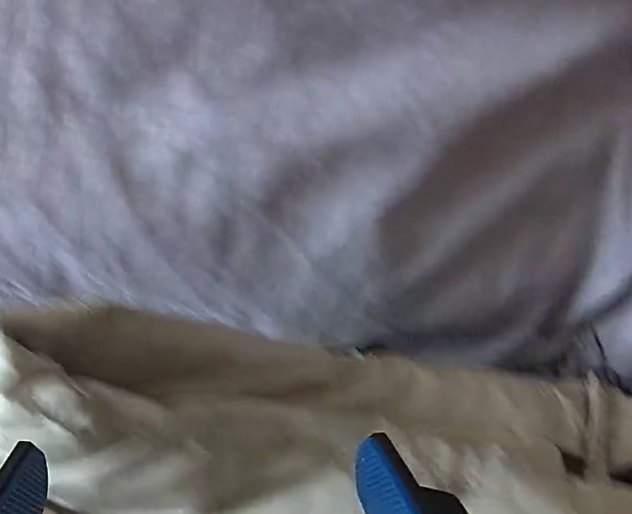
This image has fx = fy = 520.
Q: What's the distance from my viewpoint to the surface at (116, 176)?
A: 193 millimeters, roughly.
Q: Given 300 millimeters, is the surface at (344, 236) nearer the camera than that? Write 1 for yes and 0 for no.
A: 1
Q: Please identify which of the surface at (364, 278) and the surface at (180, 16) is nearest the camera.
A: That would be the surface at (180, 16).
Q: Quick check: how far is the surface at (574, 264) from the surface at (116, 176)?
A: ~253 millimeters
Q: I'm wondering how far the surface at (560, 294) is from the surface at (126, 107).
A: 260 millimeters or so.
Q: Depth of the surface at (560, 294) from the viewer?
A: The surface at (560, 294) sits about 296 millimeters away.
